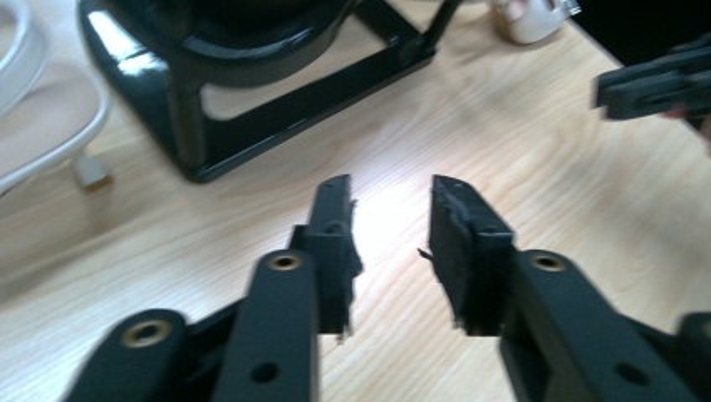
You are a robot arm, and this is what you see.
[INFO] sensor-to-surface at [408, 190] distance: 27.9 centimeters
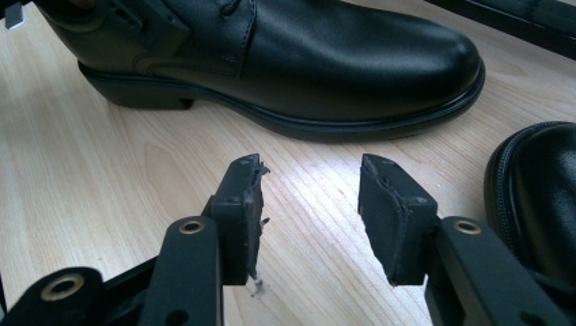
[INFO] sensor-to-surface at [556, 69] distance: 18.9 centimeters
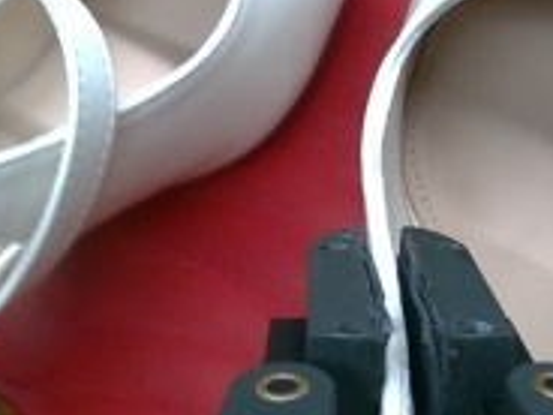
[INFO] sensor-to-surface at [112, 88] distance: 12.9 centimeters
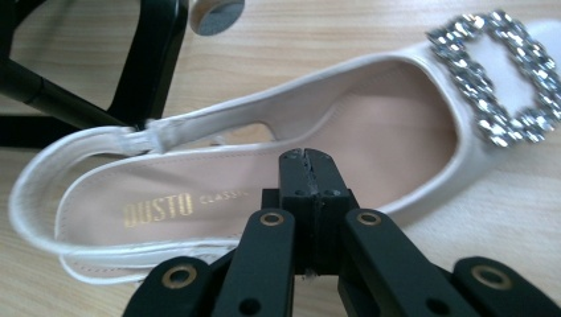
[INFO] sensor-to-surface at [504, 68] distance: 13.2 centimeters
